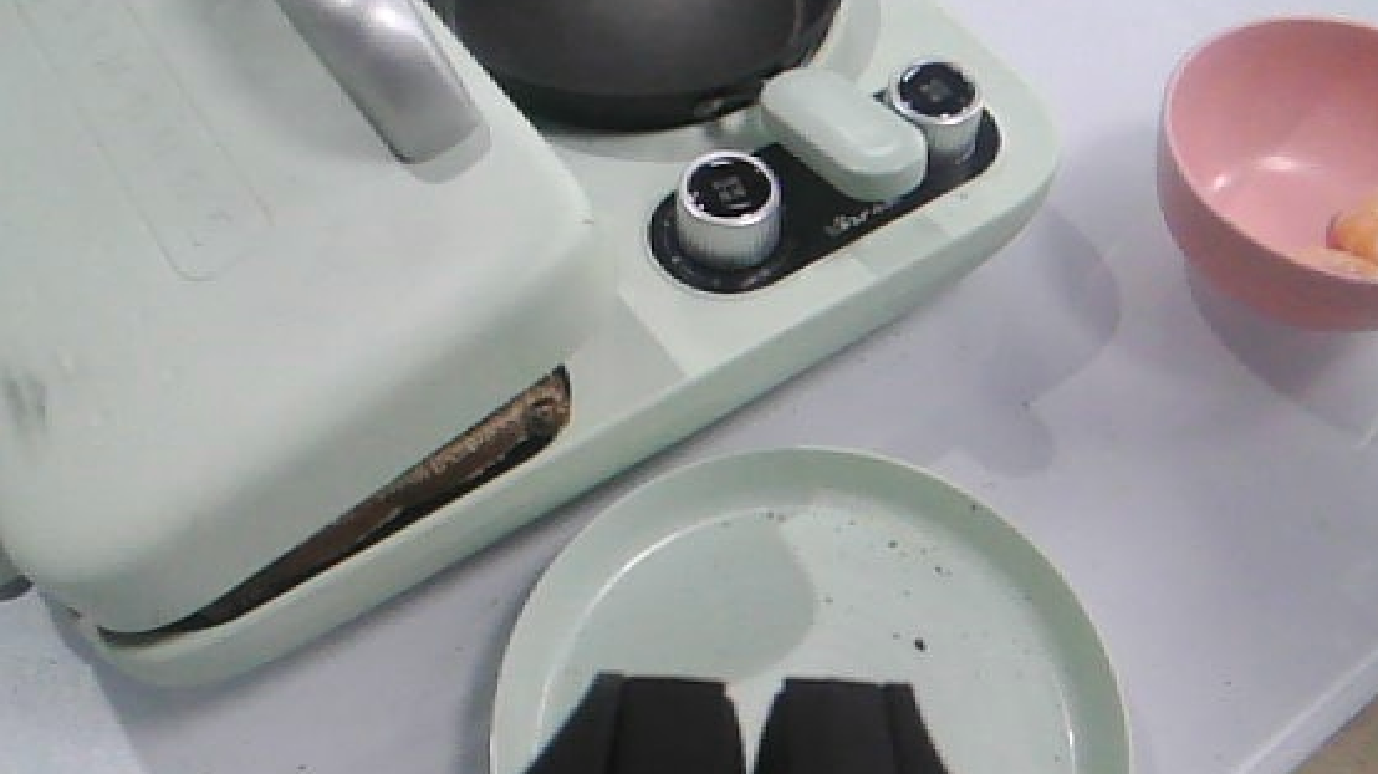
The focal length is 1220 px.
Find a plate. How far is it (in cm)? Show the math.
Location: (744, 571)
Opposite edges: (539, 583), (1128, 739)
Span in the image = sqrt((1128 - 539)^2 + (739 - 583)^2) = 609 px
Physical span ≈ 18.2 cm
Distance from the camera = focal length * physical span / span in the image = 1220 * 18.2 / 609 = 36.5 cm
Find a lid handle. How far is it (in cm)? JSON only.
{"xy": [346, 3], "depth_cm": 29.4}
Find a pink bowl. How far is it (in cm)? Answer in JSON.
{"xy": [1292, 115], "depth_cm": 49.0}
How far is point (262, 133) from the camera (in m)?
0.326
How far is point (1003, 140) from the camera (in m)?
0.428
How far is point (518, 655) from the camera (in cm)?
36.5
